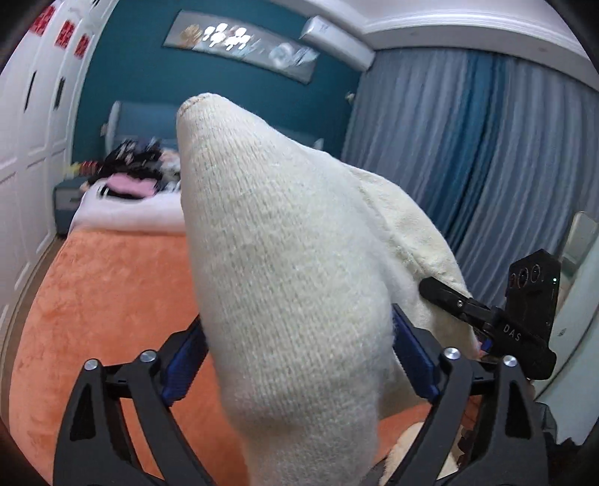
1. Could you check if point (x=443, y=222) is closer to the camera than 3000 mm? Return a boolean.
True
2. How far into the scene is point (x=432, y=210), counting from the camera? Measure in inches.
Approximately 59.0 in
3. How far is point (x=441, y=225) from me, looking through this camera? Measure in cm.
Approximately 143.2 cm
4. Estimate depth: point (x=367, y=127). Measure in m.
Approximately 2.099 m
